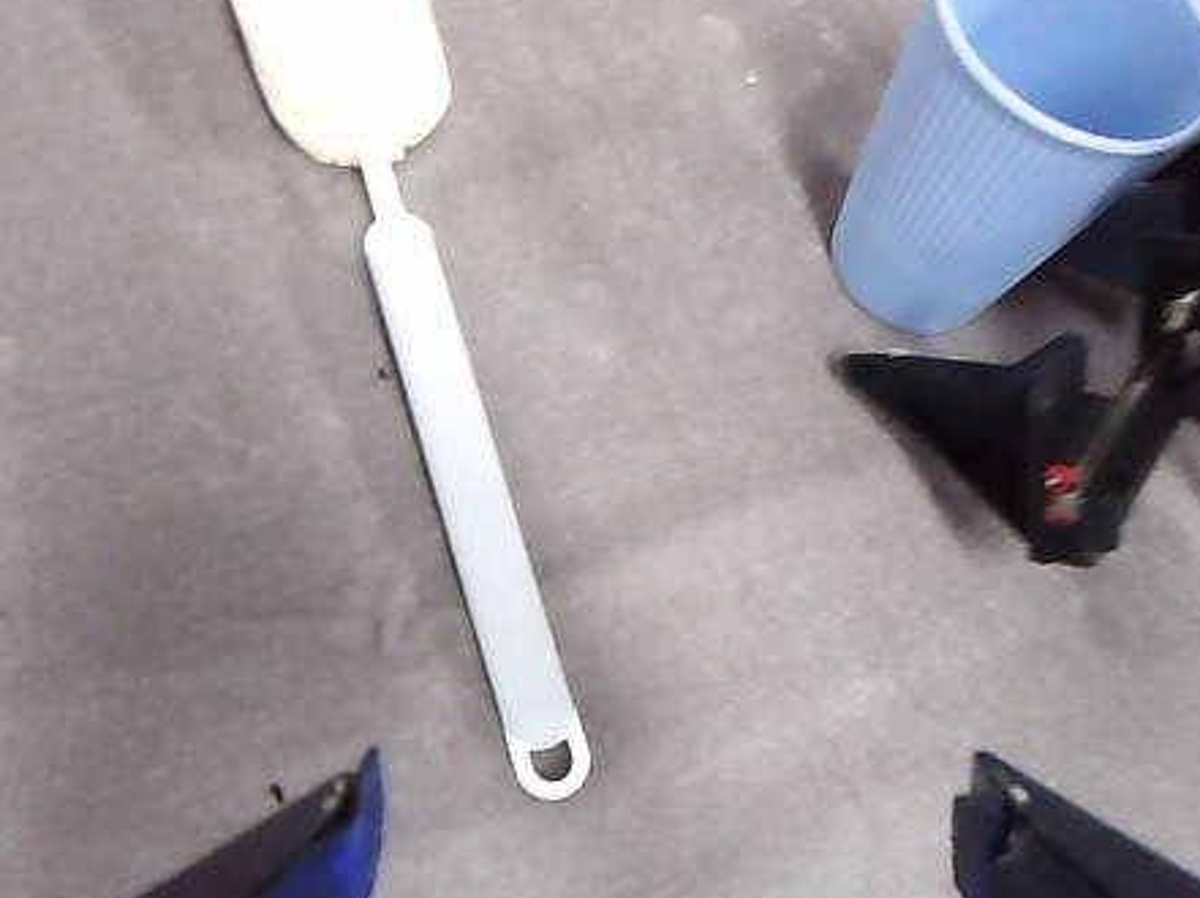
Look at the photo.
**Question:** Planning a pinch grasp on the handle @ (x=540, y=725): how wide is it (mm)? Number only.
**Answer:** 18

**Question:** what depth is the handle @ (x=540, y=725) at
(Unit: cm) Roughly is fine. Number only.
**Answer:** 31

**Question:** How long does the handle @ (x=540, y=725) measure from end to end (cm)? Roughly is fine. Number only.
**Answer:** 17

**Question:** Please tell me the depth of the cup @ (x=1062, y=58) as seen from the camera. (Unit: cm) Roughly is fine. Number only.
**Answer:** 36

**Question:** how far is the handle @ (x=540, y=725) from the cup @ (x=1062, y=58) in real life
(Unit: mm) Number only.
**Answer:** 240

